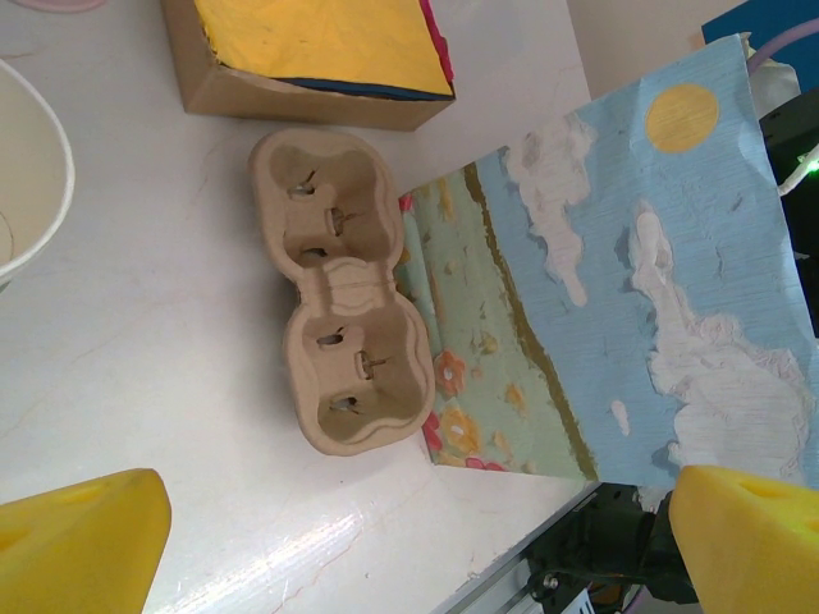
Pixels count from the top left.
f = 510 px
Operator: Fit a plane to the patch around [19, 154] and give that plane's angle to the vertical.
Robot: 4 degrees
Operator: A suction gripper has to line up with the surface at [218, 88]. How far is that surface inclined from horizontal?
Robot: 90 degrees
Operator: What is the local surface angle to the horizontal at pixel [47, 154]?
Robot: 77 degrees
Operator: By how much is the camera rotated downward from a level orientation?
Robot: 50 degrees
